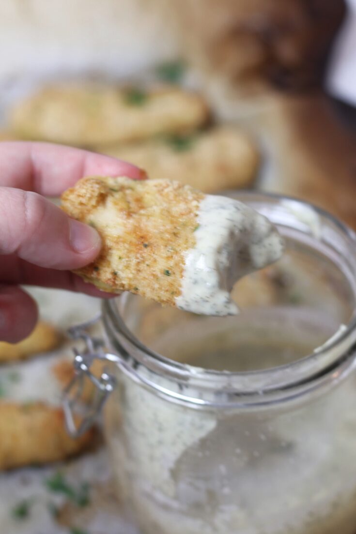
[request] What distance separates the metal clasp from the camera?
(A) 18.3 cm
(B) 9.6 cm
(C) 34.9 cm
[reply] (C)
[request] Quick one: depth of the baked chicken tender at (171,241)?
(A) 122.1 cm
(B) 14.5 cm
(C) 29.5 cm
(D) 60.0 cm
[reply] (C)
[request] What's the depth of the chopped parsley flake at (69,490) in this frame?
(A) 41.6 cm
(B) 59.7 cm
[reply] (A)
[request] How far back from the lens is the point at (250,264)?
(A) 31.3 cm
(B) 62.0 cm
(C) 123.1 cm
(D) 244.4 cm
[reply] (A)
[request] Calculate the distance from the baked chicken tender at (171,241) to the chopped parsley flake at (69,490).
(A) 2.6 cm
(B) 16.7 cm
(C) 9.0 cm
(D) 4.8 cm
[reply] (B)
[request] Distance from the point at (250,264) to the metal clasp at (84,374)?
(A) 4.7 cm
(B) 8.0 cm
[reply] (B)
[request] Tell me whether the point at (228,82) is closer to the camera than the point at (290,221).
(A) No
(B) Yes
[reply] (A)
